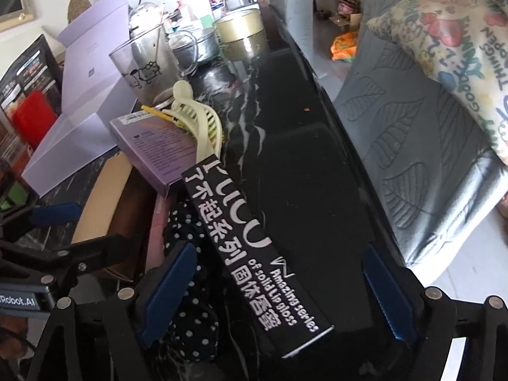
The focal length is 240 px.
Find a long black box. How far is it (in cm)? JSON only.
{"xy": [253, 249], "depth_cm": 10.5}
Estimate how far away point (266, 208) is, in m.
0.156
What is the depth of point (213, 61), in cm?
38.2
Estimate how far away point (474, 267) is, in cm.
64.3
